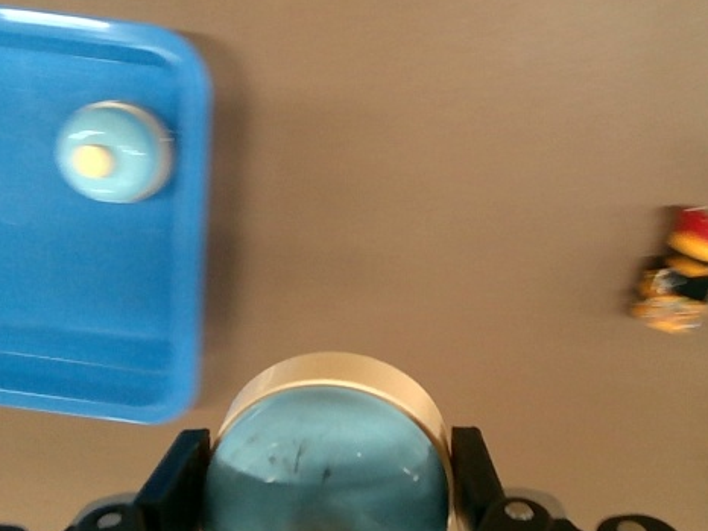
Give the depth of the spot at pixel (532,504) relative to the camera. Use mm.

114 millimetres.

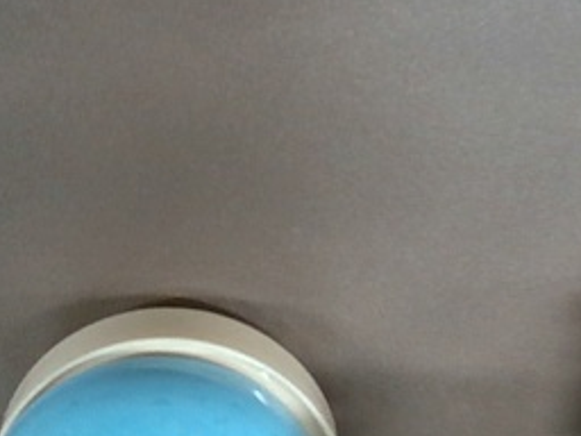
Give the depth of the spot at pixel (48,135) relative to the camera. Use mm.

146 millimetres.

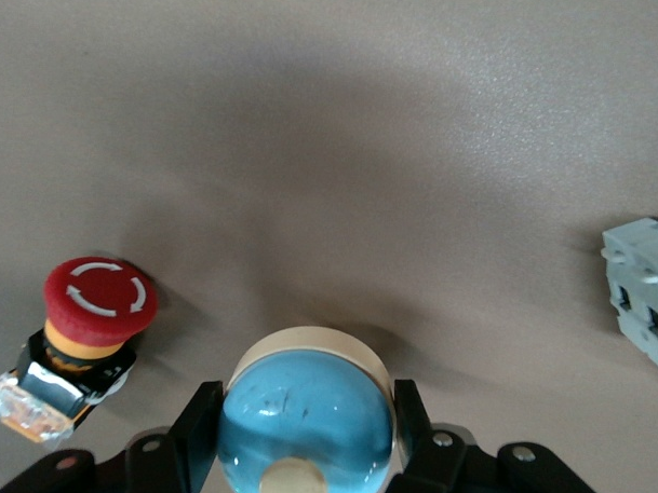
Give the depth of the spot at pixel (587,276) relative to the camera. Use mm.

145 millimetres.

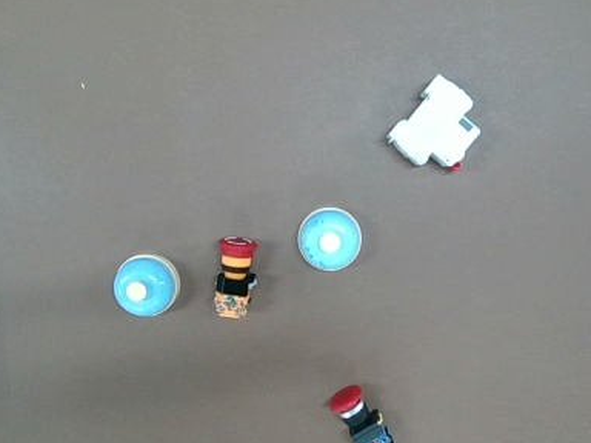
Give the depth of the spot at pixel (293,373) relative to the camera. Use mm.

621 millimetres.

